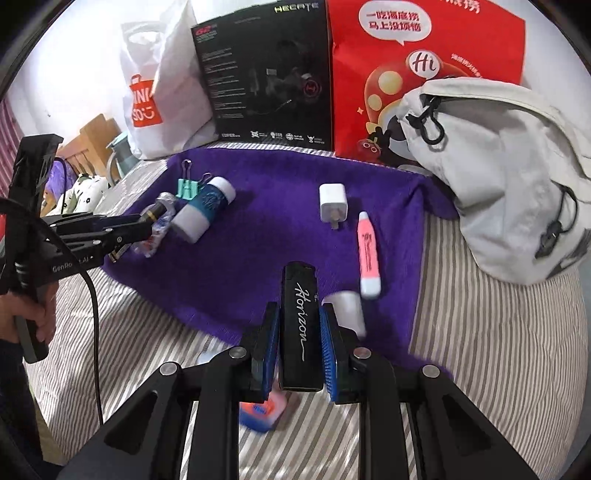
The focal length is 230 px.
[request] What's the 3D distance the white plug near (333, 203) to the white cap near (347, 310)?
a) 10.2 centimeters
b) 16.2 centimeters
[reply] a
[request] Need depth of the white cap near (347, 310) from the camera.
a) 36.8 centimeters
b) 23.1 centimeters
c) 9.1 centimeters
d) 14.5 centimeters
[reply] d
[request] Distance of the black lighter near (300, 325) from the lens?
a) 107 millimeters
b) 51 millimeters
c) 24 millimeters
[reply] a
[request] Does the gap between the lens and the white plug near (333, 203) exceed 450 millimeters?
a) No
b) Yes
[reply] a
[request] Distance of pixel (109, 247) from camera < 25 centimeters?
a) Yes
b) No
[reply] a
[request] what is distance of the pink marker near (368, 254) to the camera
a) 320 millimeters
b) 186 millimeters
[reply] b
